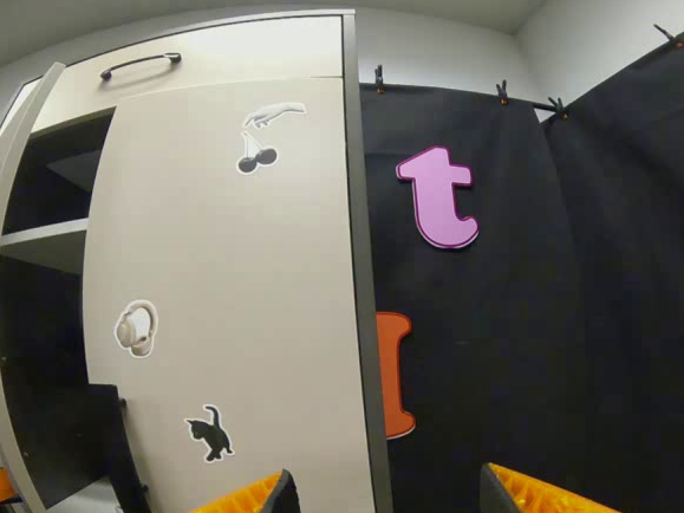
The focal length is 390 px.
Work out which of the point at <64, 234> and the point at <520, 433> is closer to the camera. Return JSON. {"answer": "point at <64, 234>"}
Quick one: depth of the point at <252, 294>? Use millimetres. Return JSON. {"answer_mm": 300}
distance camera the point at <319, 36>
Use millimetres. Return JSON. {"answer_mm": 393}
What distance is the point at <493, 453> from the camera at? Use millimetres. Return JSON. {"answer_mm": 676}
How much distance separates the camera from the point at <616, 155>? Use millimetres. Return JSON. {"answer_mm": 728}
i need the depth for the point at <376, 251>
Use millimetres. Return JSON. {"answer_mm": 795}
